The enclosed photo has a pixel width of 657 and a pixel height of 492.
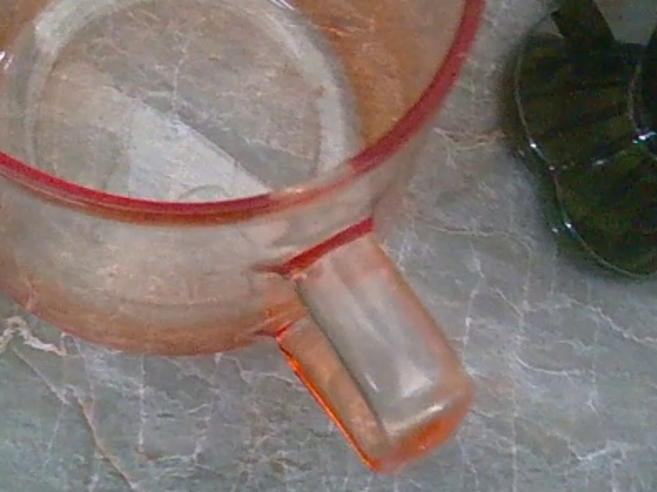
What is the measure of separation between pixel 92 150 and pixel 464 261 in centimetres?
9.5

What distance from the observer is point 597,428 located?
168 millimetres

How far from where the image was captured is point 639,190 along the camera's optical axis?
16.6cm

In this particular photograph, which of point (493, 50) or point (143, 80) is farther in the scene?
point (493, 50)

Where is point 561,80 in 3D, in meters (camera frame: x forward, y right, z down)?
(0.170, 0.060, -0.042)

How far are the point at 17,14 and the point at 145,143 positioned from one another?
0.137 ft

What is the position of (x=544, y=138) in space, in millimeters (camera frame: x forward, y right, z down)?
(168, 55, -27)

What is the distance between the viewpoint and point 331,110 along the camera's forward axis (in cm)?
16.6

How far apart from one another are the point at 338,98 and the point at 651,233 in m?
0.087

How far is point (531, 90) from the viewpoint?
170 mm

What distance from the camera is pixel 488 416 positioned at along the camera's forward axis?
162 millimetres

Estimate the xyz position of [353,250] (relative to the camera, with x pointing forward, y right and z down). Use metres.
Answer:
(0.088, 0.003, 0.001)

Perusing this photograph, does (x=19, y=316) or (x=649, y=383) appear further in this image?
(x=649, y=383)

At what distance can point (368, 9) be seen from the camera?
0.559ft

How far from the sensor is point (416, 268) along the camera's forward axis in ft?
0.539

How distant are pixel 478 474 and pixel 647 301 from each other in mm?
67

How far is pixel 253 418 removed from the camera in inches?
5.92

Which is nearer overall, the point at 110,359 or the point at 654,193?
the point at 110,359

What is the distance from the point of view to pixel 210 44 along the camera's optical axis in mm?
162

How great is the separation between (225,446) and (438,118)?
0.098 meters

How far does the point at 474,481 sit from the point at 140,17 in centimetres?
14.0
